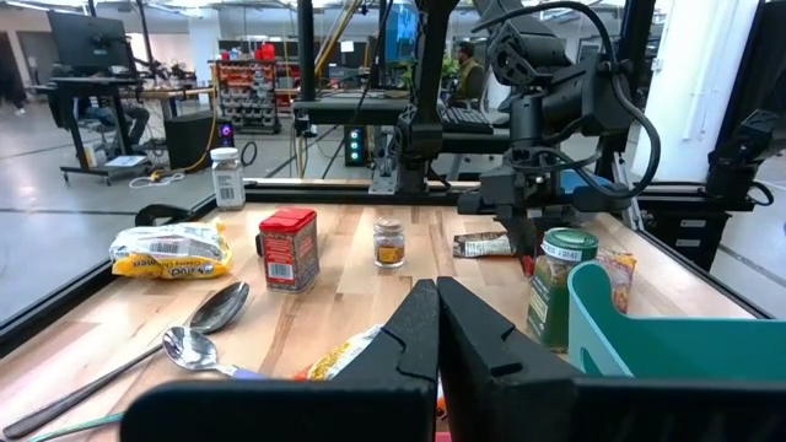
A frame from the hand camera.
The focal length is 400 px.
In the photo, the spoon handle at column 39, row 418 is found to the left of the gripper.
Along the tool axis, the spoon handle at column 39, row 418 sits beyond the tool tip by 12 cm.
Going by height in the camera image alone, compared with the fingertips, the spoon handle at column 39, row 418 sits lower.
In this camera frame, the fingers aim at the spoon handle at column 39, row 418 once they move down.
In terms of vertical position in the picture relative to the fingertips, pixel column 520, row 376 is further down.
